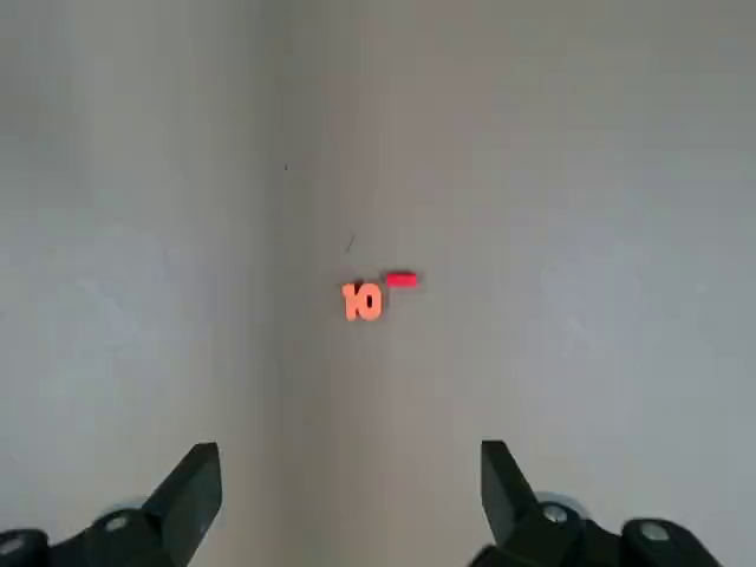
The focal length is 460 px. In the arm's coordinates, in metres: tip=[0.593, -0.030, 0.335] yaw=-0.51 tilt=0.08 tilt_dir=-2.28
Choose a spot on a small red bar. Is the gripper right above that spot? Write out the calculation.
Small red bar: at (395, 278)
Going straight down, the gripper lands at: (377, 276)
Gap right in the picture ~ 0.018 m
Gap up in the picture ~ 0.000 m
Picture right, in the arm's axes = (cos(yaw), sin(yaw)) = (cos(-0.51), sin(-0.51)) = (0.873, -0.488)
Picture up, in the arm's axes = (-sin(yaw), cos(yaw)) = (0.488, 0.873)
Move = gap right * picture right + gap up * picture up = 0.018 * (0.873, -0.488) + 0.000 * (0.488, 0.873) = (0.016, -0.009) m
Goal = tip + move = (0.593, -0.030) + (0.016, -0.009) = (0.609, -0.039) m
Length of the move = sqrt(0.016**2 + (-0.009)**2) = 0.018 m
Lined up (within 0.02 m)? 0.018 < 0.02, so yes
